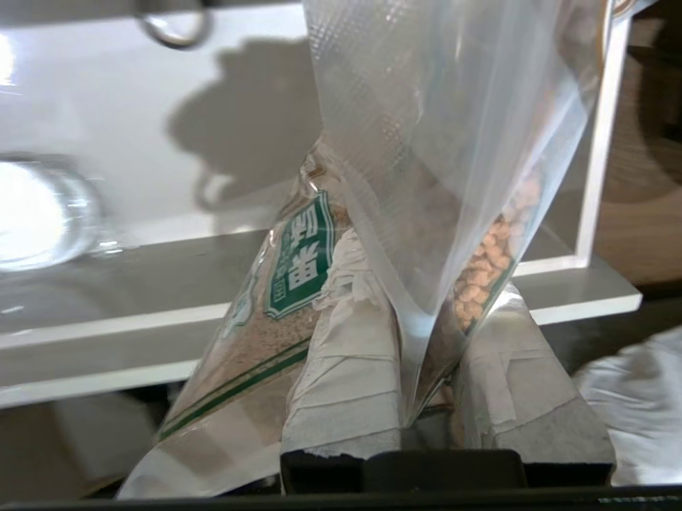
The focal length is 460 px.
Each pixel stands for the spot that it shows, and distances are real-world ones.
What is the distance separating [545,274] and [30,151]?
51.3 cm

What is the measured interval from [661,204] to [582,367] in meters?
0.53

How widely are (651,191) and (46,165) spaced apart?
1.21 metres

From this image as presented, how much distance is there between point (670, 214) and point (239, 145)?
1.11 m

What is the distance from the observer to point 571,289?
1.351 feet

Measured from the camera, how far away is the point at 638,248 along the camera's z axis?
43.89 inches

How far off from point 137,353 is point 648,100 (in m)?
1.13

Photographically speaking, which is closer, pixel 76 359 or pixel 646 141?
pixel 76 359

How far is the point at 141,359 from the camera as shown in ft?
1.33

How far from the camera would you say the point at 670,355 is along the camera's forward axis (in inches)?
31.77

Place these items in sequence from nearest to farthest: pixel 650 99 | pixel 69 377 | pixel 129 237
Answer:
1. pixel 69 377
2. pixel 129 237
3. pixel 650 99

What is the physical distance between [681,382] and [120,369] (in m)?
0.87

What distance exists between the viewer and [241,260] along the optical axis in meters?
0.50

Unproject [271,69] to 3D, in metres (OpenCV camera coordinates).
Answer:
(-0.070, -0.184, 0.460)

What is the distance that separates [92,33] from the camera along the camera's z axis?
0.42 meters

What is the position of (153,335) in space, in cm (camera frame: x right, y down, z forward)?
(-17.0, 7.3, 42.8)

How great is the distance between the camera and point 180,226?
541 mm

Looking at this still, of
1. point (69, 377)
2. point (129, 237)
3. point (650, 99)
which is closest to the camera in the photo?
point (69, 377)

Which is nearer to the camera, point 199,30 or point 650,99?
point 199,30

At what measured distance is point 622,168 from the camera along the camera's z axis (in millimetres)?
1037

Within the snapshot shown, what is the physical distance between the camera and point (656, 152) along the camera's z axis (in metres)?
1.03

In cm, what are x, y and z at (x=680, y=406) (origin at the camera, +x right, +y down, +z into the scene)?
(56.4, 25.2, 71.7)

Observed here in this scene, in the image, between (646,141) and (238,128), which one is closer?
(238,128)
